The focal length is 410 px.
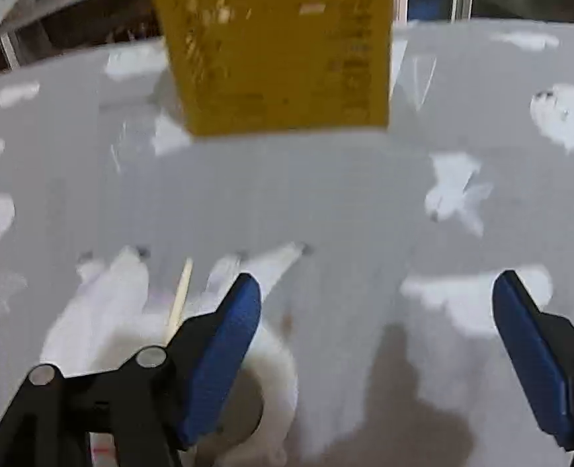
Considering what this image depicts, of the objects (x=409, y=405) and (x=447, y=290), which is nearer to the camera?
(x=409, y=405)

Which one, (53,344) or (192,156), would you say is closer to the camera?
(53,344)

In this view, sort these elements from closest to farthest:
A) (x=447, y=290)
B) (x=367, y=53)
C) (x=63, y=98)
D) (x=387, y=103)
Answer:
(x=447, y=290) → (x=367, y=53) → (x=387, y=103) → (x=63, y=98)

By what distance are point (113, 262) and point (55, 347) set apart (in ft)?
0.217

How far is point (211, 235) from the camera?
0.241m

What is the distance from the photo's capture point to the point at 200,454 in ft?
0.533

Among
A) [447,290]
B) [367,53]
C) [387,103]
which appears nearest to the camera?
[447,290]

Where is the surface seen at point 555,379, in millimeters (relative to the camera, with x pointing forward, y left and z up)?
(65, -51, -32)

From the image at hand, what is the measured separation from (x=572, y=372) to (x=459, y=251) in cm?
14.9

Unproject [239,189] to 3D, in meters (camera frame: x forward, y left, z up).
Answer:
(0.261, 0.031, 0.027)

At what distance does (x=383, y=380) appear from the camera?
0.566ft

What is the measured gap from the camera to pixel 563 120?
25.8 centimetres

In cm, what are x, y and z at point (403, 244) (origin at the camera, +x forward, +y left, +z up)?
(21.7, -6.3, -0.7)

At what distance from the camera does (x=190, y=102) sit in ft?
0.923

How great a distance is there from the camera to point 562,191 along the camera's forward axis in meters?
0.218

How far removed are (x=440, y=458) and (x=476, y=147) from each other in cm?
20.2

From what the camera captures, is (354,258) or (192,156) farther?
(192,156)

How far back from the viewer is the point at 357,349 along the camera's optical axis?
184mm

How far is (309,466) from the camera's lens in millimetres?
154

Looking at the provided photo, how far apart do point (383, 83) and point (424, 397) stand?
20.0 cm

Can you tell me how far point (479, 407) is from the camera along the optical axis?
0.155m

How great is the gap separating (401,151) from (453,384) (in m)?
0.160

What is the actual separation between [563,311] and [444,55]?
262 millimetres
